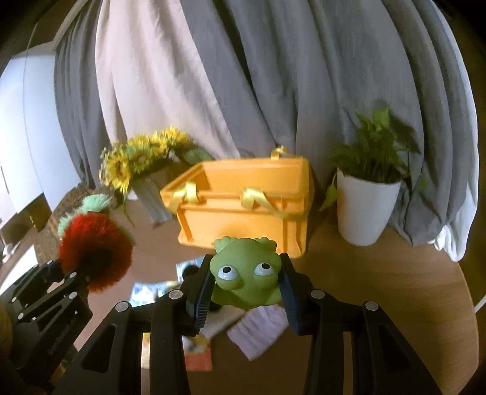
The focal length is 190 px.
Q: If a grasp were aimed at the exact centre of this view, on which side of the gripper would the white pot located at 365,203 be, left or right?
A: Right.
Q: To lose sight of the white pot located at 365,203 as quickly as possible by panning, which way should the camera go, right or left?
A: Left.
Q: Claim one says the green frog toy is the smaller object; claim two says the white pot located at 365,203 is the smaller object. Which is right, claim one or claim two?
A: Claim one.
